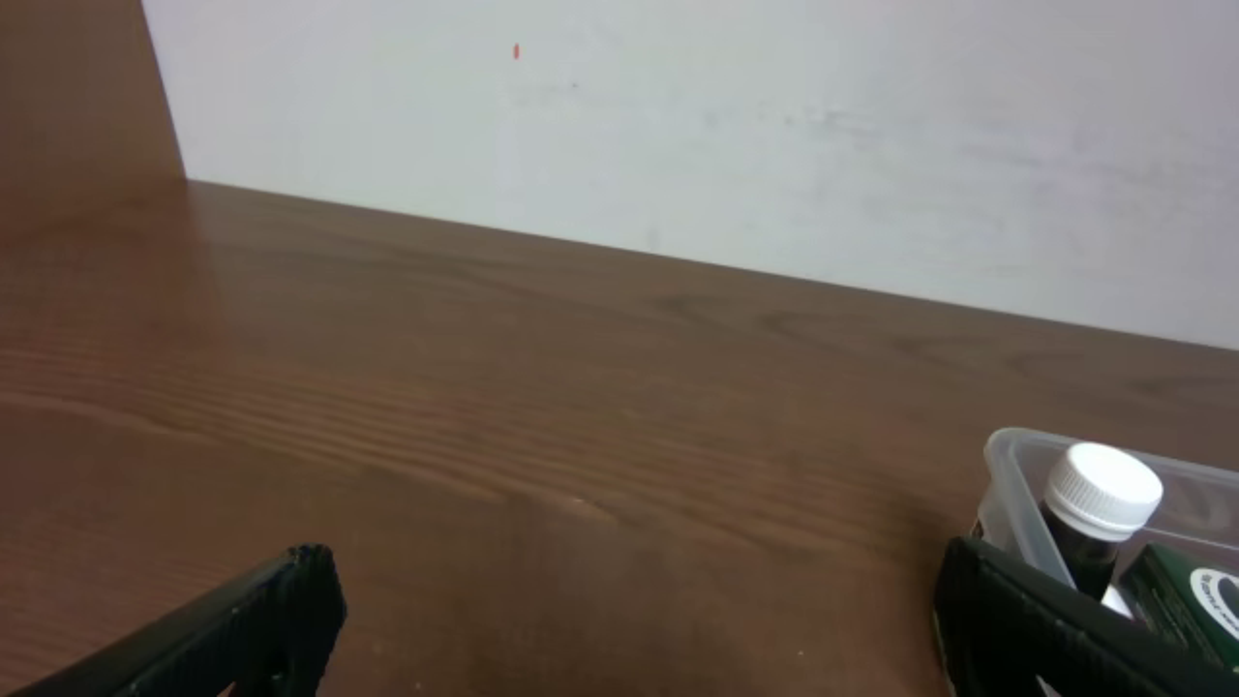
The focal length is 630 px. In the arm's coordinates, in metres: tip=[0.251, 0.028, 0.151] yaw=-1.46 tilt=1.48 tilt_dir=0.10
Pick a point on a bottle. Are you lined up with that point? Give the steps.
Bottle: pixel (1104, 486)
Where the gripper would land if lowered vertically: below the image
Offset right in the image ~ 0.167 m
Offset up in the image ~ 0.089 m
Image right, in the arm's axes = (cos(yaw), sin(yaw)) = (cos(-1.46), sin(-1.46)) = (0.111, -0.994)
Image up, in the arm's axes = (-sin(yaw), cos(yaw)) = (0.994, 0.111)
Move = offset right * image right + offset up * image up = 0.167 * (0.111, -0.994) + 0.089 * (0.994, 0.111) = (0.107, -0.156) m
Target = tip + move = (0.251, 0.028) + (0.107, -0.156) = (0.358, -0.128) m
Length of the move = sqrt(0.107**2 + (-0.156)**2) = 0.189 m
Lined up (within 0.02 m)? 0.189 >= 0.02, so no
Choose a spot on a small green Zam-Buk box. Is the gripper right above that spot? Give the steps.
Small green Zam-Buk box: pixel (1181, 591)
Where the gripper would land if lowered vertically: below the image
Offset right in the image ~ 0.226 m
Offset up in the image ~ 0.091 m
Image right, in the arm's axes = (cos(yaw), sin(yaw)) = (cos(-1.46), sin(-1.46)) = (0.111, -0.994)
Image up, in the arm's axes = (-sin(yaw), cos(yaw)) = (0.994, 0.111)
Move = offset right * image right + offset up * image up = 0.226 * (0.111, -0.994) + 0.091 * (0.994, 0.111) = (0.116, -0.215) m
Target = tip + move = (0.251, 0.028) + (0.116, -0.215) = (0.367, -0.187) m
Length of the move = sqrt(0.116**2 + (-0.215)**2) = 0.244 m
Lined up (within 0.02 m)? 0.244 >= 0.02, so no
